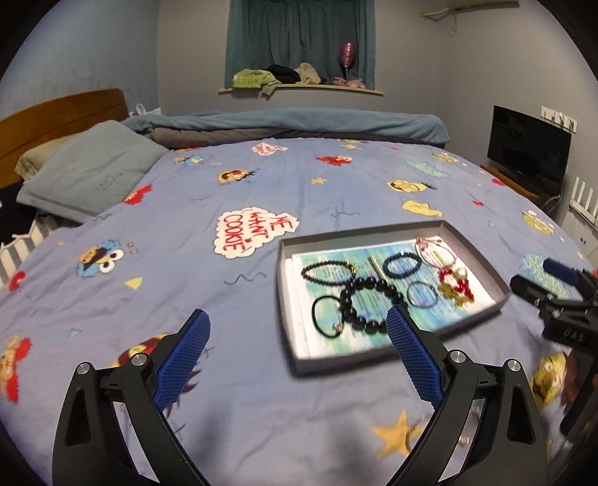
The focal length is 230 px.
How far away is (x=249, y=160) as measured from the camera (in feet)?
2.425

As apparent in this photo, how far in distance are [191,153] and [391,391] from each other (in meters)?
0.989

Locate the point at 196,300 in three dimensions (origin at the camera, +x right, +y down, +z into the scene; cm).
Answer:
(-13.3, 6.9, 27.4)

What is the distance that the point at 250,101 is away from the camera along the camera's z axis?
1.848 m

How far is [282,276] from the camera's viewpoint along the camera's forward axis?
0.293m

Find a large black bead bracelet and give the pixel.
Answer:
(368, 305)

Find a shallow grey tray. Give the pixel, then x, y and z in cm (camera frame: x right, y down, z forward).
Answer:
[482,258], at (27.7, 1.7, 26.6)

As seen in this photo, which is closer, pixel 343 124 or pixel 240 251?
pixel 240 251

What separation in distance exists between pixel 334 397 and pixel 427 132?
133.7 centimetres

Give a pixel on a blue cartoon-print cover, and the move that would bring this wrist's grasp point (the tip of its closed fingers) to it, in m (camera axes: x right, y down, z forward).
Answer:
(224, 194), offset (-0.179, -0.161, 0.399)

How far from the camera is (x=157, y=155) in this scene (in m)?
0.839

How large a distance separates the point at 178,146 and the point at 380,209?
1024mm

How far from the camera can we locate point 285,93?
1.842m

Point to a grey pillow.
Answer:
[93,168]

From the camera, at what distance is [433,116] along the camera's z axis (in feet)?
3.353

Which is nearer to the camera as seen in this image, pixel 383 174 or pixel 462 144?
pixel 383 174

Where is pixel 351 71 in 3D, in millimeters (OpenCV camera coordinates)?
(618, -2080, 2099)

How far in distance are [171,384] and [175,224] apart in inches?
16.55

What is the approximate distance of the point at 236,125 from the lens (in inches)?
38.64

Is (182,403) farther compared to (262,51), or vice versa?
(262,51)

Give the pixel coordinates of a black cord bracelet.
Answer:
(324,312)

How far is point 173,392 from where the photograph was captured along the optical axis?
6.3 cm
